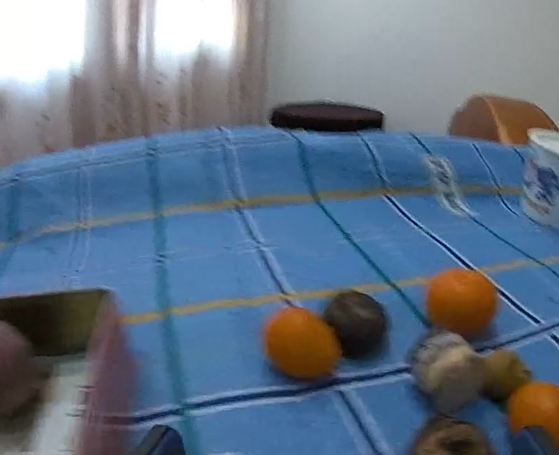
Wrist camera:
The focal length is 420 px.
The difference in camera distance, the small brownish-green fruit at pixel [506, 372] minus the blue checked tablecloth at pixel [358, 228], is -192 mm.
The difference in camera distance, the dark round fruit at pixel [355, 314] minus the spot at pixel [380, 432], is 51 mm.
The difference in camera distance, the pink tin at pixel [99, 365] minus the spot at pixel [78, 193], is -239 mm.
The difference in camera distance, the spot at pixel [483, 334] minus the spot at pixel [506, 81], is -1902 mm.
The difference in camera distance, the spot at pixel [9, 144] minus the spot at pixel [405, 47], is -1248 mm.
